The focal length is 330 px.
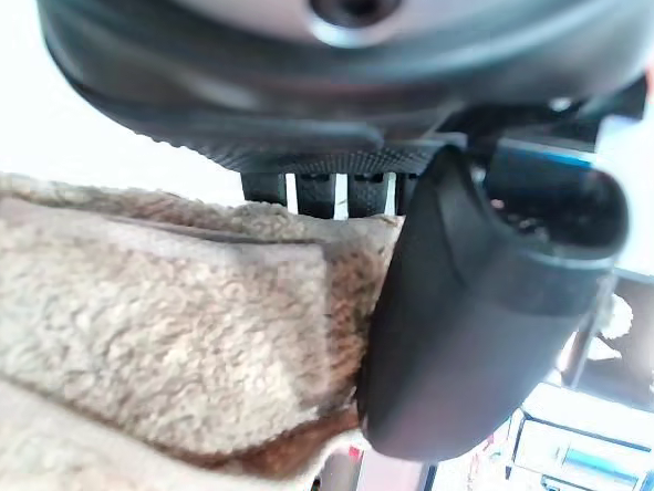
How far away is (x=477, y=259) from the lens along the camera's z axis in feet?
0.155

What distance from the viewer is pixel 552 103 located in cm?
4.9

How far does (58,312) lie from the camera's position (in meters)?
0.070

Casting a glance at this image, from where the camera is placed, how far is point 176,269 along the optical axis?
0.244 feet

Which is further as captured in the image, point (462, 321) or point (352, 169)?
point (352, 169)

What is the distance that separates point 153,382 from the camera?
0.246 ft

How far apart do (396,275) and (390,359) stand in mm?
18

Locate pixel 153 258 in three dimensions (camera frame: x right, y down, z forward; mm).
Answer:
(-36, 3, 73)

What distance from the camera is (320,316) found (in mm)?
81

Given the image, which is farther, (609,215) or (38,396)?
(38,396)

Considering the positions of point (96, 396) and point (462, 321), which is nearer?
point (462, 321)

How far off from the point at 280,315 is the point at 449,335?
40 mm

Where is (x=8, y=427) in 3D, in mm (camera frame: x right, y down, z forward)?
(-62, 36, 68)

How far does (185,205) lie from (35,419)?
0.053 m

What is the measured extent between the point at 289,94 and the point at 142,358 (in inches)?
2.45

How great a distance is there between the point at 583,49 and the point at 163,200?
84 mm

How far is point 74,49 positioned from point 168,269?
41 millimetres

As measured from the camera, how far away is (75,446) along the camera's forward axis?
0.233 feet

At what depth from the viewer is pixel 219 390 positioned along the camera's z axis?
7.8cm

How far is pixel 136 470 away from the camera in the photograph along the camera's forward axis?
0.240 ft

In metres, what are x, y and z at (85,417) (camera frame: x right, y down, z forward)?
(-0.050, 0.036, 0.072)
